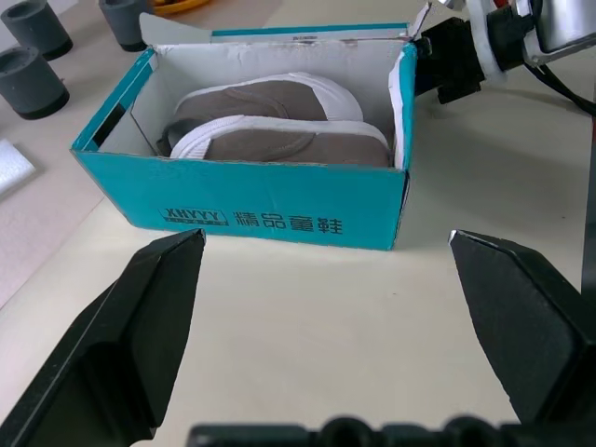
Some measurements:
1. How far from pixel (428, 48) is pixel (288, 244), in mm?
188 mm
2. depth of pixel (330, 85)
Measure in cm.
28.3 cm
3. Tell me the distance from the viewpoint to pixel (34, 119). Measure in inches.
17.1 in
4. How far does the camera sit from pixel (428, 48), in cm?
28.4 cm
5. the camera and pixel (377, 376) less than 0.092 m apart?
no
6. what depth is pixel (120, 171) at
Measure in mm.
249 mm
